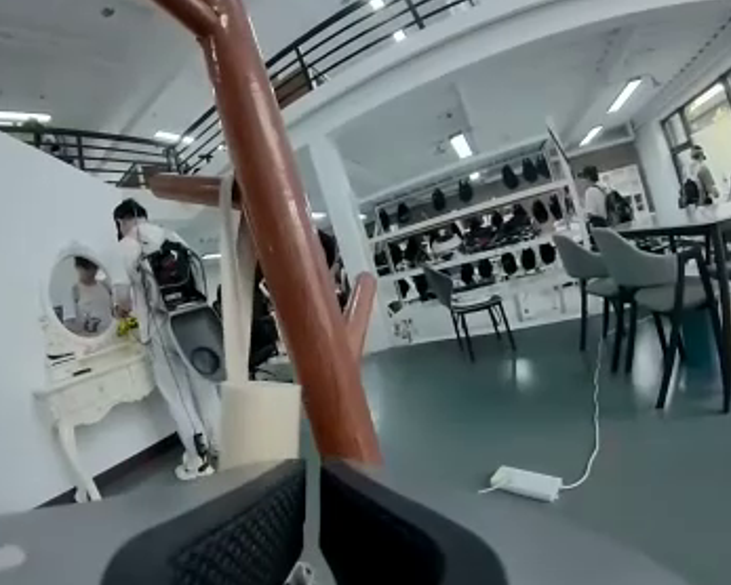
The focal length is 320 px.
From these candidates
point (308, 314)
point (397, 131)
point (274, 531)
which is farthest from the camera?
point (397, 131)

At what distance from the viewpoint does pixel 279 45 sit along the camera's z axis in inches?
156.20

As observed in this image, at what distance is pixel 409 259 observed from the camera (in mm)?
3308

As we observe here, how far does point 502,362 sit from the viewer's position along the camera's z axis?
7.076ft

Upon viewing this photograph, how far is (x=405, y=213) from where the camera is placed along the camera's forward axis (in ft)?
10.775

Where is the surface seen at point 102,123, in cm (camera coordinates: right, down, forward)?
(-464.7, -322.1, 424.8)

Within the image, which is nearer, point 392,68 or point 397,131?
point 392,68

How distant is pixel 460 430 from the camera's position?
1.450 meters

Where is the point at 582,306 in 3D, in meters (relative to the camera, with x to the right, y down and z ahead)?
(1.456, 0.078, 1.988)

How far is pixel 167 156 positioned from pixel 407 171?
354.0 cm

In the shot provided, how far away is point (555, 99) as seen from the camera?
11.126 feet

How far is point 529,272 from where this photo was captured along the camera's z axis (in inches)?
114.89

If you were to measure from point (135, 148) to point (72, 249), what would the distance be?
118.75 inches

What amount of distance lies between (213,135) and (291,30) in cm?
195.6

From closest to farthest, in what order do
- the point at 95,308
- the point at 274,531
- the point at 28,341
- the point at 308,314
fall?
the point at 274,531 → the point at 308,314 → the point at 28,341 → the point at 95,308

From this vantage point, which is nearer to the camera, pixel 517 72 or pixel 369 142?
pixel 517 72

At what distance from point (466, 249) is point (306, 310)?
2.900m

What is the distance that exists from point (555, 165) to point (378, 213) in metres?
1.730

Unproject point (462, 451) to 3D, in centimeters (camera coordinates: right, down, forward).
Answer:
(42.9, 66.9, 127.1)

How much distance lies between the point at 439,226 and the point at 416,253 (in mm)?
384

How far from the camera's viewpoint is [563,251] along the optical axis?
5.463ft

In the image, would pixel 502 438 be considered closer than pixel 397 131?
Yes

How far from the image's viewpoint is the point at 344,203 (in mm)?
3032
